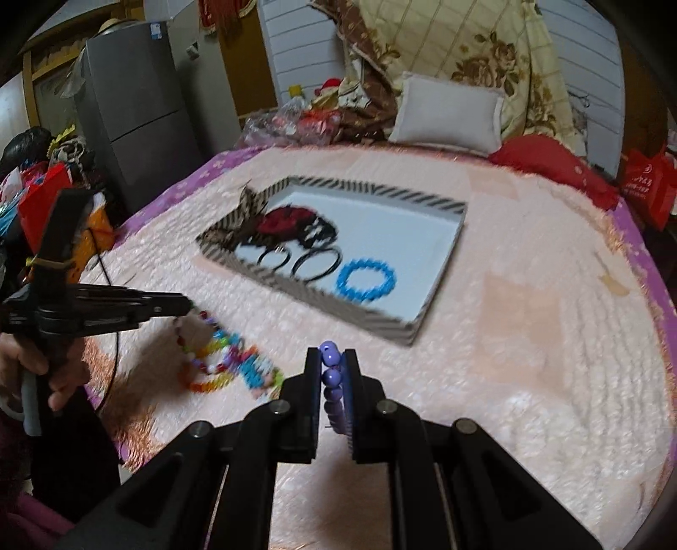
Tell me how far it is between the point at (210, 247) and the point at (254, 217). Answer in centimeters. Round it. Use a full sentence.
The estimated distance from the point at (254, 217) to the point at (210, 247) is 9 centimeters.

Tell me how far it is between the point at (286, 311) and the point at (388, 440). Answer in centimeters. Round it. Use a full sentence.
The estimated distance from the point at (388, 440) to the point at (286, 311) is 21 centimeters.

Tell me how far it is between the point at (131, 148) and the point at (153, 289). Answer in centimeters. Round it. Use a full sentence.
The estimated distance from the point at (153, 289) to the point at (131, 148) is 121 centimeters.

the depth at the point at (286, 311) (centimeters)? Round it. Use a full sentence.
The distance from the camera to the point at (286, 311) is 27 centimeters.

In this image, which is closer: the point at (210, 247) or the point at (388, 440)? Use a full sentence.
Between the point at (210, 247) and the point at (388, 440), the one closer to the camera is the point at (388, 440).

